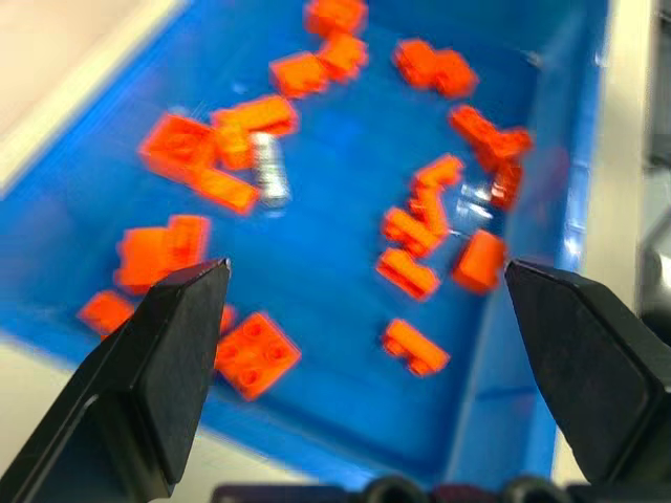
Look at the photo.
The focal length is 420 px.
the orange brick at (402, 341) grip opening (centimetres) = 1.5
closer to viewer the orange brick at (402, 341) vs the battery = orange brick
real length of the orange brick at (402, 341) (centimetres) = 3.1
